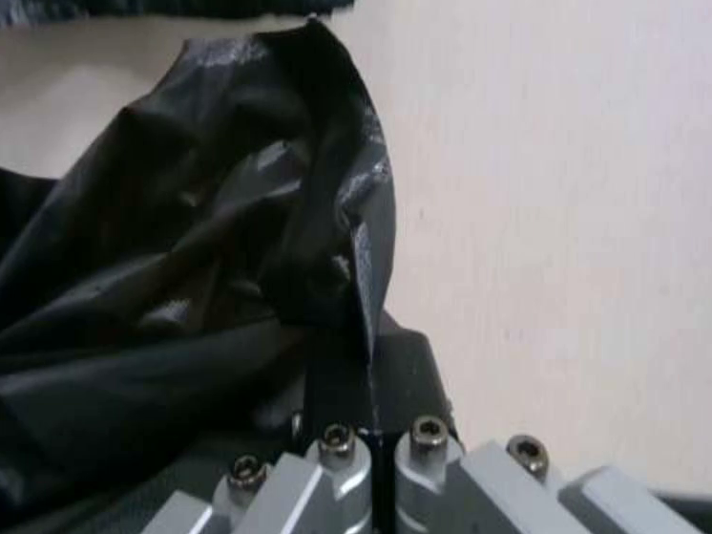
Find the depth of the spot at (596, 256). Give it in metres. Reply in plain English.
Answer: From the lens, the spot at (596, 256) is about 0.389m away.
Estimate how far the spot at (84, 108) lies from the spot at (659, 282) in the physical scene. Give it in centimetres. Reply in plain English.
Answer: The spot at (659, 282) and the spot at (84, 108) are 47.8cm apart.
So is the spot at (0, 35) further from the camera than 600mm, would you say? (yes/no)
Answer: no
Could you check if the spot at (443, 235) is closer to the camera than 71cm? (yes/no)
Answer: yes
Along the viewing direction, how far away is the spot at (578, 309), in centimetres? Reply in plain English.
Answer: The estimated depth of the spot at (578, 309) from the camera is 40.7cm.
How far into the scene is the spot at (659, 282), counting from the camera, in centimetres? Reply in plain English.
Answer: From the lens, the spot at (659, 282) is about 39.6cm away.
